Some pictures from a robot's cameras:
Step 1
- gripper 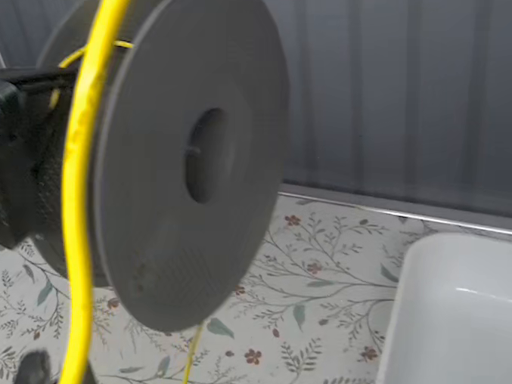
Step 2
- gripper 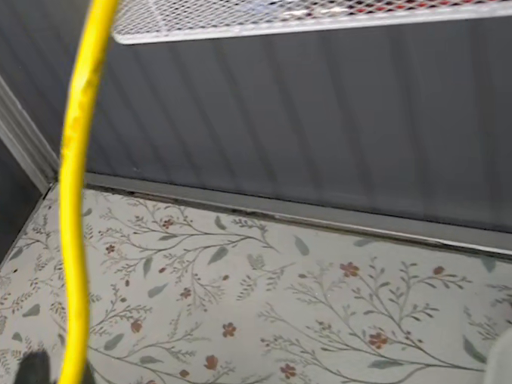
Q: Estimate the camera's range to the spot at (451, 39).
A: 50.3cm.
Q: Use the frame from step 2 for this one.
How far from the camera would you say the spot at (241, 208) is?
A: 75.0cm.
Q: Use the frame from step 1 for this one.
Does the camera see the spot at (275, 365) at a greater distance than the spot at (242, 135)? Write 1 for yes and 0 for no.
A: 1
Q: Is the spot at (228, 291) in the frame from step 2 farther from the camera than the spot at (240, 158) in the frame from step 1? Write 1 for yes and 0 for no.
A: 1
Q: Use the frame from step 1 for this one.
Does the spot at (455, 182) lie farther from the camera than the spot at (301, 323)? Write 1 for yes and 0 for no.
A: 1
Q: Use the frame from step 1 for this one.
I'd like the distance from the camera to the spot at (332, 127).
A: 74.6cm.
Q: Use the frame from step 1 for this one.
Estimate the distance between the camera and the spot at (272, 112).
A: 37.3cm.
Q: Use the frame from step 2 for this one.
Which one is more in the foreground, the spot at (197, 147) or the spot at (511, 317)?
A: The spot at (511, 317).
